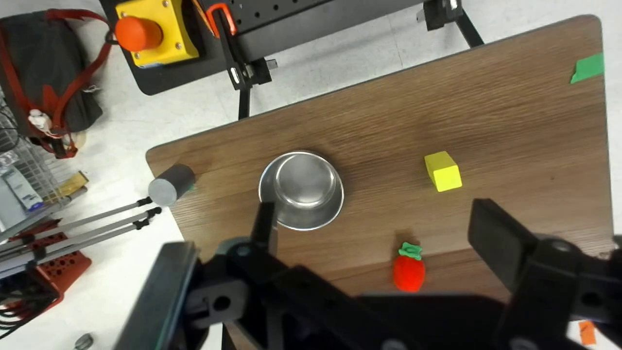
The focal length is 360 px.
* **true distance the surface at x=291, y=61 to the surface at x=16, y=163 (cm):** 105.0
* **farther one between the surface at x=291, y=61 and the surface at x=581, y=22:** surface at x=291, y=61
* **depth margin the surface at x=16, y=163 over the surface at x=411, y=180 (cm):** 75.5
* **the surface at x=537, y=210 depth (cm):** 51.0
